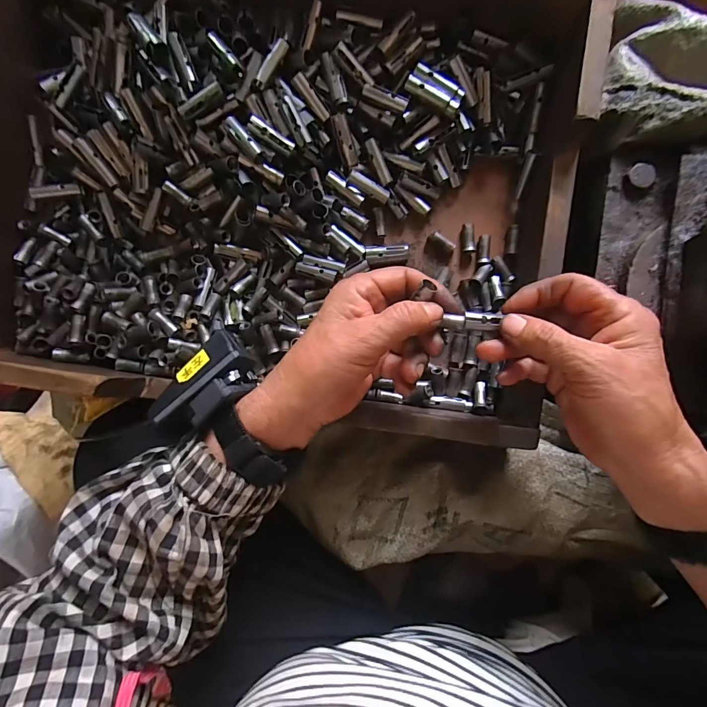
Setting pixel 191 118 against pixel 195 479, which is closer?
pixel 195 479

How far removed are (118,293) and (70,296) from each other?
0.118 ft

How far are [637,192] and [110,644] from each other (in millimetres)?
471

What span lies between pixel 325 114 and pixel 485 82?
130mm

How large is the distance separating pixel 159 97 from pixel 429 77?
0.683 ft

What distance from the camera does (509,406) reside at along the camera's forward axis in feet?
1.063

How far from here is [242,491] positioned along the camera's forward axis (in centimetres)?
25.1

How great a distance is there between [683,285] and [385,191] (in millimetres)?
228

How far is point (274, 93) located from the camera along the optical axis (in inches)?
12.33

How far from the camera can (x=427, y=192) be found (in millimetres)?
338

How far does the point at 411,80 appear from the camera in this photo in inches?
11.94

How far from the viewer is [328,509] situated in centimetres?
35.3

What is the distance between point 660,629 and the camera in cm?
40.5

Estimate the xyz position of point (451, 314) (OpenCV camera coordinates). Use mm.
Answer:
(62, -25, 254)

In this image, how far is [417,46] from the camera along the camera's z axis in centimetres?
30.8

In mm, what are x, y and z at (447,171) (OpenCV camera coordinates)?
(79, -153, 335)

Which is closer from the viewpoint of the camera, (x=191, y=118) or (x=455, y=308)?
(x=455, y=308)

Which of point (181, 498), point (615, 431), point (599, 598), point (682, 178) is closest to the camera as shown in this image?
point (615, 431)

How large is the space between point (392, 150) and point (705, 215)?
0.236m

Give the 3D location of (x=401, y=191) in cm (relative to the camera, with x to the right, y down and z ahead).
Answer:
(4.1, -13.9, 34.4)

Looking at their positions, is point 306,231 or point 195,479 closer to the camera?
point 195,479

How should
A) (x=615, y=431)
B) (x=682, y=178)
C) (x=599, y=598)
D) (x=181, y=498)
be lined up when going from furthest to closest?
(x=599, y=598)
(x=682, y=178)
(x=181, y=498)
(x=615, y=431)

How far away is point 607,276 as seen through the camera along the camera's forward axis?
311 millimetres
